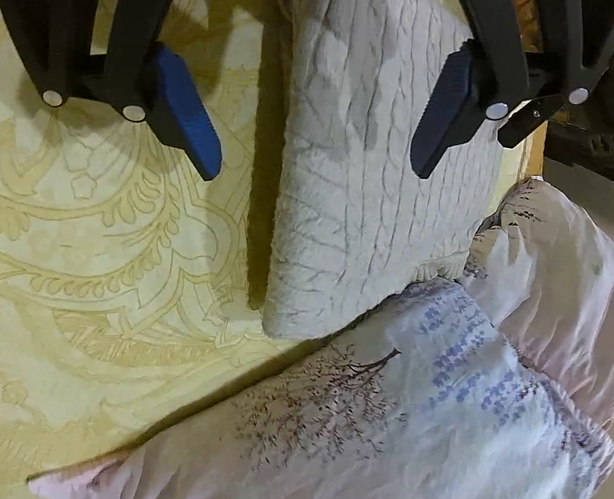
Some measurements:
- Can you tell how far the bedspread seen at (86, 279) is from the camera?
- approx. 0.119 m
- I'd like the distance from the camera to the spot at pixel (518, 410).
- approx. 0.201 m
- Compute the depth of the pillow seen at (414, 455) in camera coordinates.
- approx. 0.163 m
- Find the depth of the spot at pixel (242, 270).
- approx. 0.180 m
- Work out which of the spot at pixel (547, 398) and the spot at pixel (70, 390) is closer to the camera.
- the spot at pixel (70, 390)
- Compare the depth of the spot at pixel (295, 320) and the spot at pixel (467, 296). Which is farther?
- the spot at pixel (467, 296)
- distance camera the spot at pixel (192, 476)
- approx. 0.148 m
